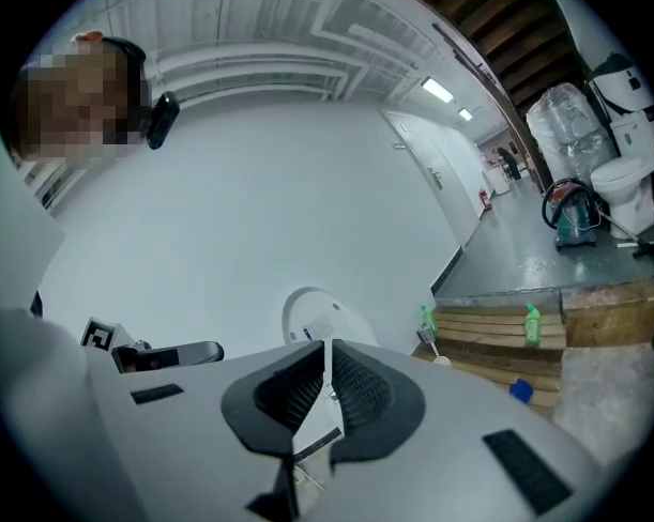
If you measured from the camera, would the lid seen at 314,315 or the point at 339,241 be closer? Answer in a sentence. Between the point at 339,241 and the lid seen at 314,315, the nearer to the camera turns out to be the lid seen at 314,315.
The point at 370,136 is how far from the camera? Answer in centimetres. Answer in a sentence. From where the picture was taken, the point at 370,136 is about 141 centimetres away.
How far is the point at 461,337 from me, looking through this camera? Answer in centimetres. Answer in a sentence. The distance from the camera to the point at 461,337 is 84 centimetres.
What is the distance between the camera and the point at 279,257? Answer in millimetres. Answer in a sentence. The point at 279,257 is at a depth of 877 millimetres.
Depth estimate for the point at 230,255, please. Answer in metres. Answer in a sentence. From where the picture was taken, the point at 230,255 is about 0.78 metres away.
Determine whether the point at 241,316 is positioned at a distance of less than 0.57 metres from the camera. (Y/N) N
